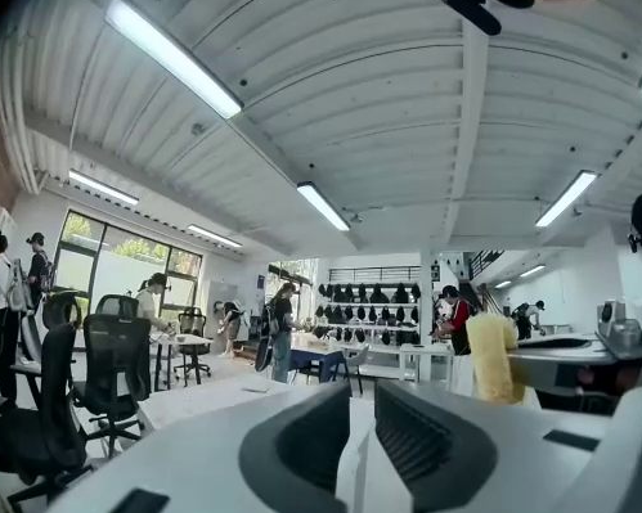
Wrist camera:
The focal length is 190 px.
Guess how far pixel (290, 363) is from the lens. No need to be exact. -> 8 ft
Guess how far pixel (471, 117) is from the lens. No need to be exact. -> 4 ft
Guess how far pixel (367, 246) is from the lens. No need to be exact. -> 14 ft
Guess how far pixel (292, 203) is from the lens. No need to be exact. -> 10 ft
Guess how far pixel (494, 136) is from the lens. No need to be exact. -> 4 ft
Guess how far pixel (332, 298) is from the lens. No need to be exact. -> 12 ft
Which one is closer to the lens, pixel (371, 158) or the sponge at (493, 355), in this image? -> the sponge at (493, 355)
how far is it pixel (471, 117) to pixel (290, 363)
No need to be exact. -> 11 ft
